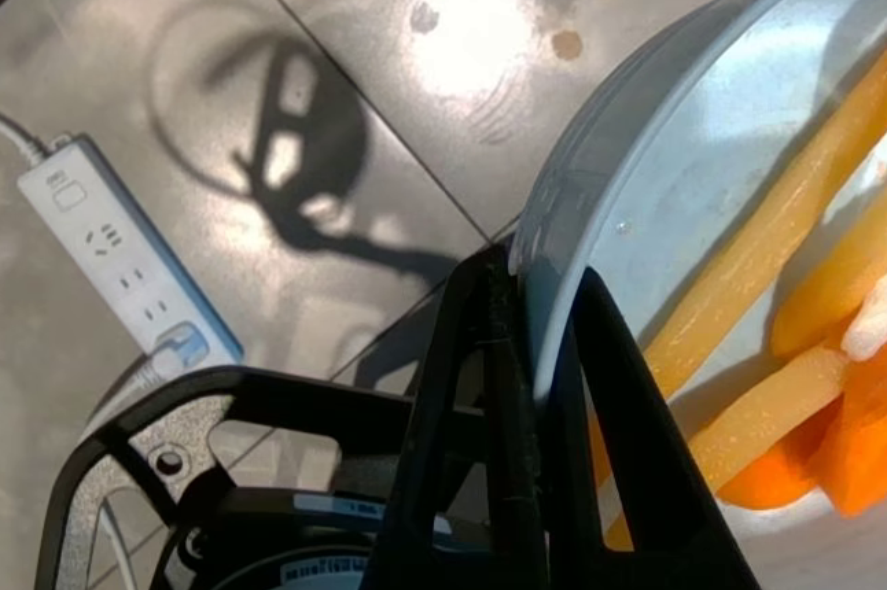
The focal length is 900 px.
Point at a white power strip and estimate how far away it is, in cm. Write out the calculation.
Location: (76, 192)
Endpoints: (96, 289), (162, 240)
Span in pixels = sqrt((162 - 96)^2 + (289 - 240)^2) = 82 px
Real span ≈ 6.1 cm
Distance from the camera = focal length * real span / span in pixels = 900 * 6.1 / 82 = 67.0 cm
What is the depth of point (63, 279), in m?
0.686
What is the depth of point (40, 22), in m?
0.638
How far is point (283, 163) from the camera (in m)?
0.690
